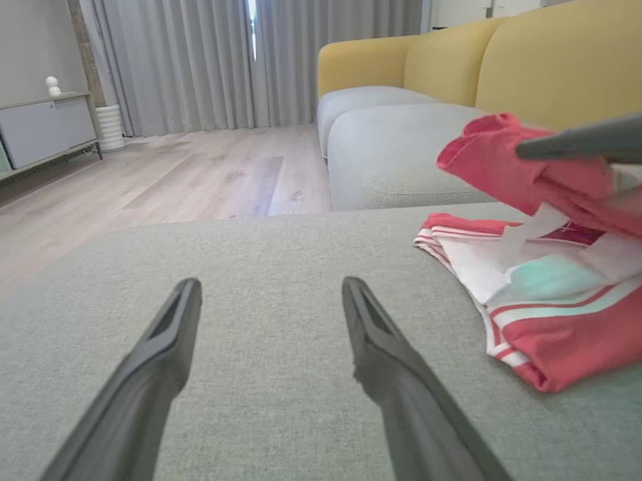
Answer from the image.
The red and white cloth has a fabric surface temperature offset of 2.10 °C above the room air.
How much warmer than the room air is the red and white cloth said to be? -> 2.10 °C
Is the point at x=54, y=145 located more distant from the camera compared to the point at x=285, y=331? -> yes
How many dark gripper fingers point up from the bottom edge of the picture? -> Two.
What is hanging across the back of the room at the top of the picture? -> Those are long grey curtains.
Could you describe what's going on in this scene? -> A gripper looks out over a grey fabric surface in a living room, with red and white cloth lying on the right and a dark tool reaching in over it. Behind it are a yellow sofa with pale seats, a light wood floor and long grey curtains. A low grey cabinet stands at the left.
